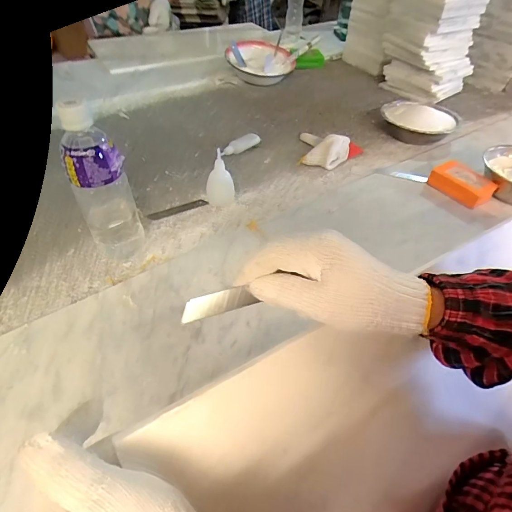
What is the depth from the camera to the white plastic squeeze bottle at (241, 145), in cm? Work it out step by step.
Edges: (221, 154), (259, 136)
Actual span across the line of sight ≈ 8.4 cm
Apparent span = √((259 - 221)² + (154 - 136)²) = 42 px
Focal length ≈ 340 px
Distance from the camera = focal length × actual span / apparent span = 340 × 8.4 / 42 = 68.0 cm
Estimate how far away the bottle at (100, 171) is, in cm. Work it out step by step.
Edges: (70, 101), (128, 258)
Actual span across the line of sight ≈ 21.4 cm
Apparent span = √((128 - 70)² + (258 - 101)²) = 167 px
Distance from the camera = focal length × actual span / apparent span = 340 × 21.4 / 167 = 43.6 cm
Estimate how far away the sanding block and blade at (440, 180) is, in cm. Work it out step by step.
Edges: (391, 172), (476, 207)
Actual span across the line of sight ≈ 16.7 cm
Apparent span = √((476 - 391)² + (207 - 172)²) = 92 px
Distance from the camera = focal length × actual span / apparent span = 340 × 16.7 / 92 = 61.7 cm
